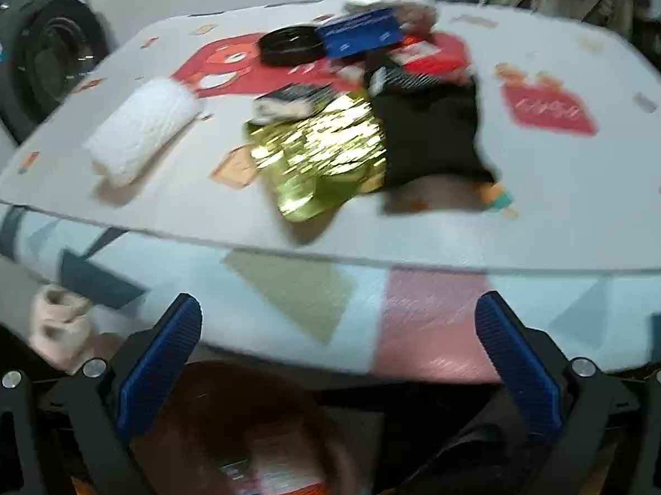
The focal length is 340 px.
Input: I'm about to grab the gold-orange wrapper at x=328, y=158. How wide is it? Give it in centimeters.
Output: 8.5 centimeters.
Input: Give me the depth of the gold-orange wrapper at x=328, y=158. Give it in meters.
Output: 0.226 meters.
